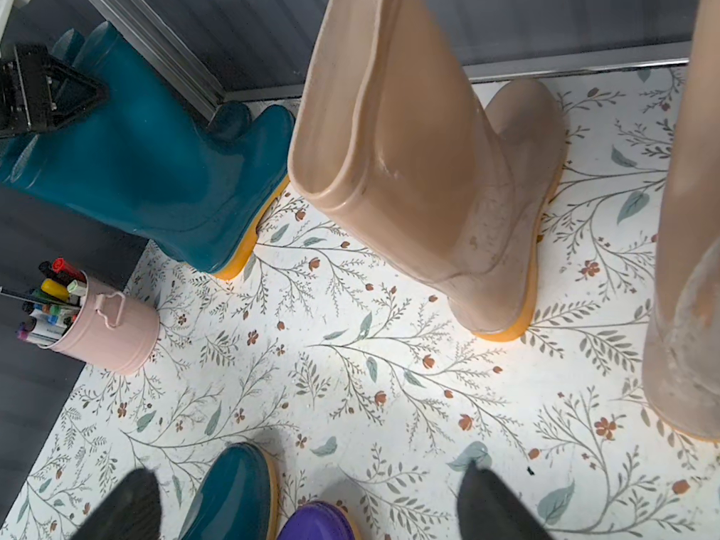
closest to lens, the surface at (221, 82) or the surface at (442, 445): the surface at (442, 445)
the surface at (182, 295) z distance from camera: 63 cm
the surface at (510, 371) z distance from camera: 41 cm
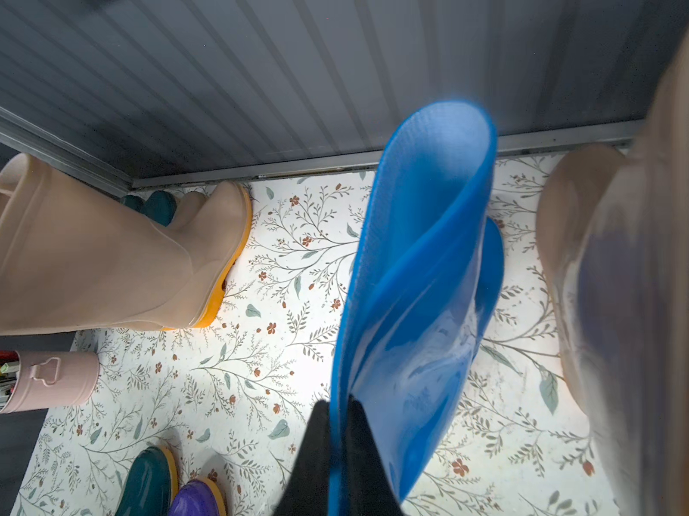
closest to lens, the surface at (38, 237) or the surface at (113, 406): the surface at (38, 237)
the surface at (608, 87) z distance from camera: 30 cm
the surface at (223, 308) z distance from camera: 48 cm
